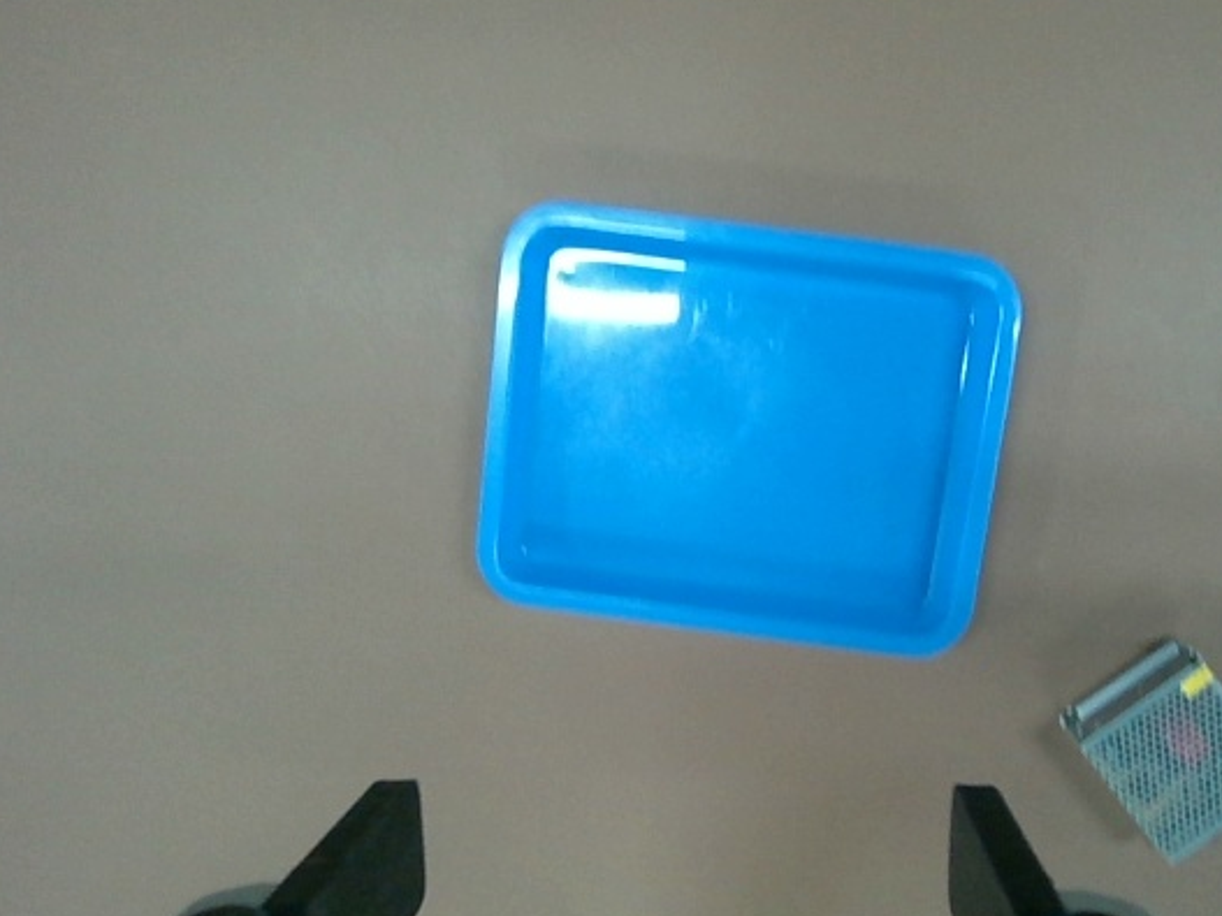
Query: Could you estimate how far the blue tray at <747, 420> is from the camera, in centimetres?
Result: approximately 61.1 centimetres
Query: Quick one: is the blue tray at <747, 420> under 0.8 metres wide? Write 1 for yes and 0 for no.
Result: 1
